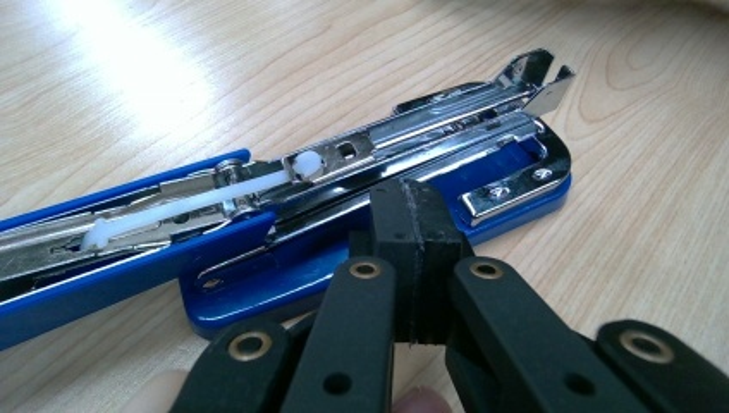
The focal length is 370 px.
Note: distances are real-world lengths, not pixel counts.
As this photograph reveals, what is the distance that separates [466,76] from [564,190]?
7.7cm

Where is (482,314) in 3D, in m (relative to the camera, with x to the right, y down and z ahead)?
(0.019, 0.017, 0.060)

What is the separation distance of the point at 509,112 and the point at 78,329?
0.486 feet

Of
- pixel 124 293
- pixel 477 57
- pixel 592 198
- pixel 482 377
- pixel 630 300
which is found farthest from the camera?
pixel 477 57

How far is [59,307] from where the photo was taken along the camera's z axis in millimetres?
83

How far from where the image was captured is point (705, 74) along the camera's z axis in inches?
6.98

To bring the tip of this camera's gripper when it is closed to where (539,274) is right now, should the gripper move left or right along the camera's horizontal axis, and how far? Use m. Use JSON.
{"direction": "right", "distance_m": 0.046}

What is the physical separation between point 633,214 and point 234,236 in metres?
0.136

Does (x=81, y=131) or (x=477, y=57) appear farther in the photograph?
(x=477, y=57)

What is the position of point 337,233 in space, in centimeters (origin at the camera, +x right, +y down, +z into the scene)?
(-0.8, 0.8, 10.8)

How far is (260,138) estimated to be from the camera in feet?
0.494

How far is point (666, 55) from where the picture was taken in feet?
0.608

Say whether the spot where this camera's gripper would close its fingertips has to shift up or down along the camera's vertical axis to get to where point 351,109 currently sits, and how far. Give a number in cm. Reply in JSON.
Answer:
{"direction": "up", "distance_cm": 4.4}

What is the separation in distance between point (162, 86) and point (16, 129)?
0.058 metres

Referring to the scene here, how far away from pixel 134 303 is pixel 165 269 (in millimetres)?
34

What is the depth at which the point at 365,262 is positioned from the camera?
73 millimetres

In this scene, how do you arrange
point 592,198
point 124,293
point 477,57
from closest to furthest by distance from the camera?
point 124,293 → point 592,198 → point 477,57

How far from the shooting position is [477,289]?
66mm

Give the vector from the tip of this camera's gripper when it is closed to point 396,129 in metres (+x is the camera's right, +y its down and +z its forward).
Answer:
(0.000, -0.025, 0.001)

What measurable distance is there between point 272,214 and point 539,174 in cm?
8.6

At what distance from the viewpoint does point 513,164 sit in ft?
0.411

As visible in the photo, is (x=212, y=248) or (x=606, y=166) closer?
(x=212, y=248)

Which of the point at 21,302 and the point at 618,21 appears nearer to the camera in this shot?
the point at 21,302

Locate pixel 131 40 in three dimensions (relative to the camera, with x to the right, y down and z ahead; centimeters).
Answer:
(-11.8, -8.4, 18.7)

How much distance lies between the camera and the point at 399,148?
0.107m

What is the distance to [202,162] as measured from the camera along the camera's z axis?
0.100 meters

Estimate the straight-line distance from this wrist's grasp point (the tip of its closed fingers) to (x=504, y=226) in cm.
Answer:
3.8
